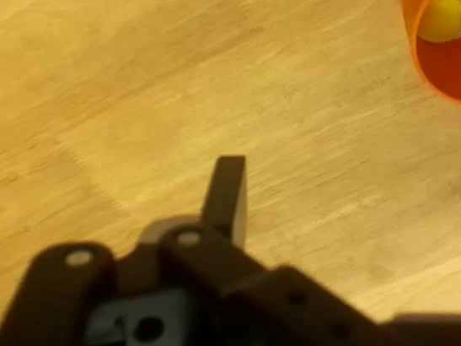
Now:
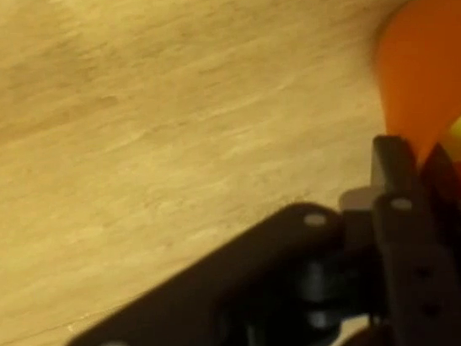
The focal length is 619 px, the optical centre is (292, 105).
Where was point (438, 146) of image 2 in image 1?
moved
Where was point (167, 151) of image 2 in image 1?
[296, 59]
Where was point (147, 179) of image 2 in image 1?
[285, 78]
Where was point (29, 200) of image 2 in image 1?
[212, 100]
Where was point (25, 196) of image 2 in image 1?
[210, 98]
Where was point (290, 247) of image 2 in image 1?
on the gripper
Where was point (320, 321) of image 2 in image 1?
on the gripper
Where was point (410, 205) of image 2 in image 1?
on the gripper
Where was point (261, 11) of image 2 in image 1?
out of view
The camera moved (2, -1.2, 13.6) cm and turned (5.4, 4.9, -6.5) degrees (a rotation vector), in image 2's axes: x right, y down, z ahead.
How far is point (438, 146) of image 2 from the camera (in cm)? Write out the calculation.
Same point in image 1: it moved, so can't triangulate
Depth by eye ≈ 15.9 cm
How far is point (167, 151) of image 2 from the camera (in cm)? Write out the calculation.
Same point in image 1: (296, 59)
Lens distortion: small
With the camera's turn undone = (296, 59) rotated by (-5.4, -4.9, 6.5) degrees = (245, 115)
Disparity in x = 245 - 167 = 78 px
Pixels from centre = 245 - 292 = -47 px
Depth = (focal length * move right - pixels from centre * move ahead) / disparity = (619 * 2 - (-47) * 13.6) / 78 = (1238 - (-639.2)) / 78 = 1877.2 / 78 = 24.1 cm
